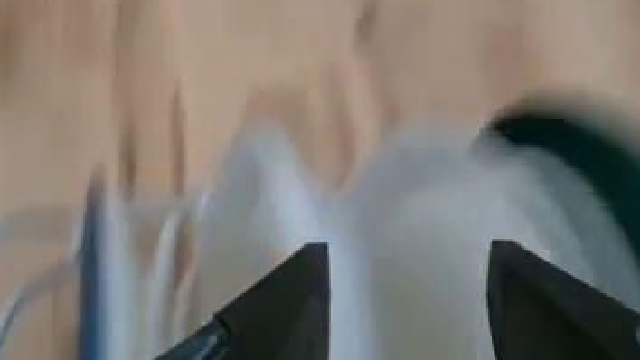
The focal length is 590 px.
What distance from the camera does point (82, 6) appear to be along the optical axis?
40.6cm

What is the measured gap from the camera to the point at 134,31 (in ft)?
1.321

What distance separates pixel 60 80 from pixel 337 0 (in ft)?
0.632

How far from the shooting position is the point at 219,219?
371 mm

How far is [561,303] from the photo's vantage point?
7.5cm

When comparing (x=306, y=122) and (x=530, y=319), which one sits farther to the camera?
(x=306, y=122)

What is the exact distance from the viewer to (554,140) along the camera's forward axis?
0.399m

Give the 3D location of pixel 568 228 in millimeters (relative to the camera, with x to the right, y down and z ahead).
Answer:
(167, 33, 384)

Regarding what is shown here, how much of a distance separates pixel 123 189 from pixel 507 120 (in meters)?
0.258

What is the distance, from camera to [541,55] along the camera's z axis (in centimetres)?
41.4

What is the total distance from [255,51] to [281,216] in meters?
0.116

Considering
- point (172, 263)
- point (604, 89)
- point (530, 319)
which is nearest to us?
point (530, 319)

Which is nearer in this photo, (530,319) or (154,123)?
(530,319)

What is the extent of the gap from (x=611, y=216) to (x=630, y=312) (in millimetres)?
354

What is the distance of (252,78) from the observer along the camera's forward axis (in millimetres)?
399

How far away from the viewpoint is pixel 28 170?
37.8 centimetres

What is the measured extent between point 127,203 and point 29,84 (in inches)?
4.14

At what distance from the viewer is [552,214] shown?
38.6 centimetres

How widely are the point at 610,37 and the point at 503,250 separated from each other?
39.1 cm

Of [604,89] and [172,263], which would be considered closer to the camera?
[172,263]

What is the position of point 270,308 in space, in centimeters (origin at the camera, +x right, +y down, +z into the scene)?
(-0.6, 1.6, 7.6)

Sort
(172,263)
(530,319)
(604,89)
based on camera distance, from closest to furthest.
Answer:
(530,319), (172,263), (604,89)

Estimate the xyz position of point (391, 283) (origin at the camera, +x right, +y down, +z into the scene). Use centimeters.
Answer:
(4.5, 6.5, 36.9)
